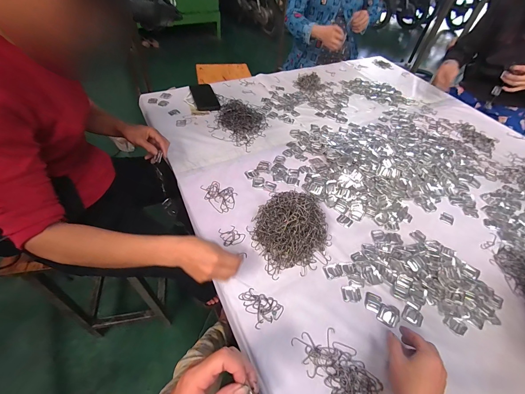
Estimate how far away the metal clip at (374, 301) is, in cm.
51.3
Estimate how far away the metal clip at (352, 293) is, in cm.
51.9
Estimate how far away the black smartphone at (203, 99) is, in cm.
95.4
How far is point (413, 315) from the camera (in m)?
0.497
